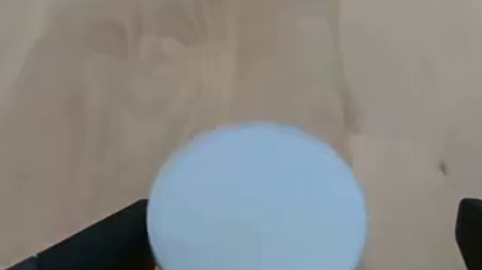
<question>If I wanted my jaws lined up with the orange bottle at (259,233), how far would I slide sideways? [centimetres] No need to be exact.</question>
<answer>1 cm to the left</answer>
